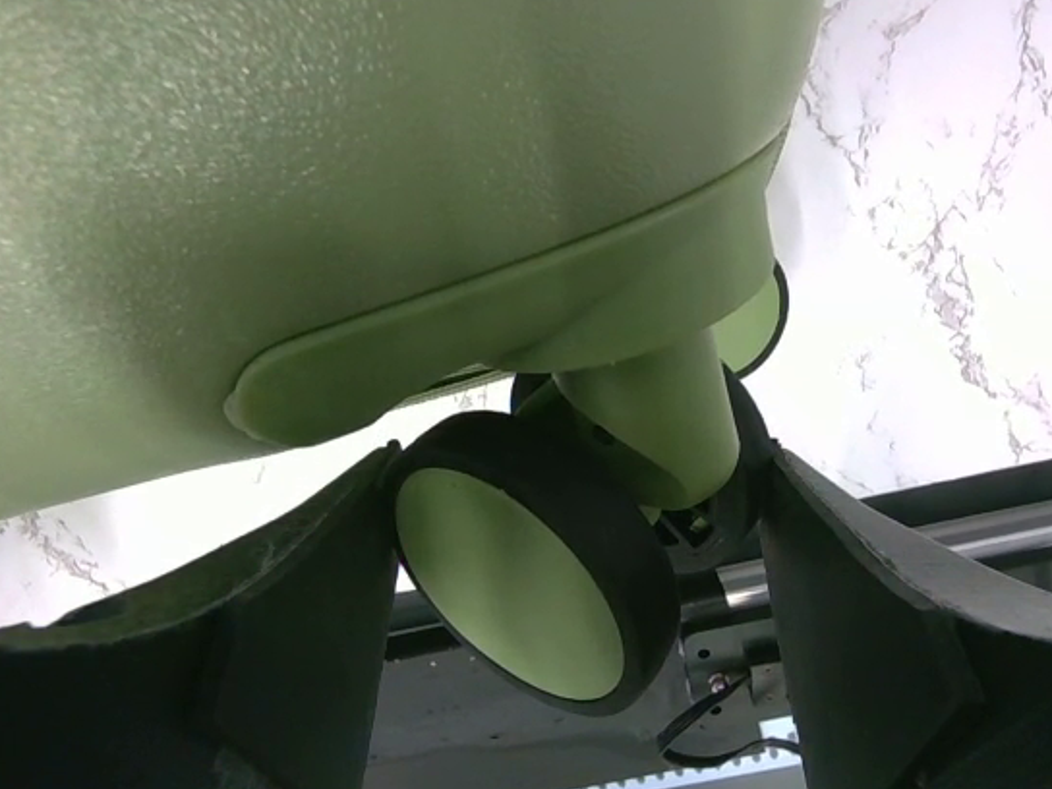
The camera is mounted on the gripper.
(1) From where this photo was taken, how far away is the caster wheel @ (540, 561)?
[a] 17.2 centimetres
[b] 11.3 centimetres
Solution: b
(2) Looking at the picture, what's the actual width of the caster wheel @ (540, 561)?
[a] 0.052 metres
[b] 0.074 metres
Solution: a
